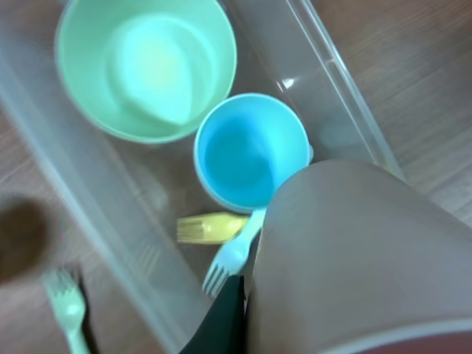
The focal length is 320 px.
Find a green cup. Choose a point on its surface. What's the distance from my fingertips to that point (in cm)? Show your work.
Where the fingertips would meet: at (249, 290), depth: about 9.5 cm
Green cup: at (147, 52), depth: about 25.3 cm
Forward = object depth - fingertip depth = 25.3 - 9.5 = 15.8 cm
Right of the fingertips: about -8.3 cm
Down from the fingertips: about -13.3 cm
Straight-line distance = sqrt(forward^2 + right^2 + down^2) = sqrt(15.8^2 + (-8.3)^2 + (-13.3)^2) = 22.3 cm
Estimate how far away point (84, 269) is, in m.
0.276
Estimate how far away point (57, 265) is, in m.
0.273
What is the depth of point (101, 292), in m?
0.278
